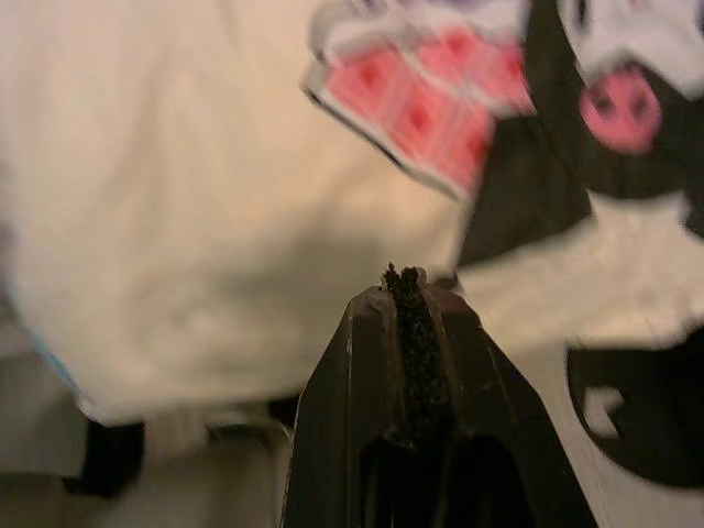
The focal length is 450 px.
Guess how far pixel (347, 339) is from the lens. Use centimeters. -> 7.6 cm
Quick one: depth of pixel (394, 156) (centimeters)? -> 17.8 cm
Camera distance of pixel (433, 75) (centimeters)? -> 17.6 cm
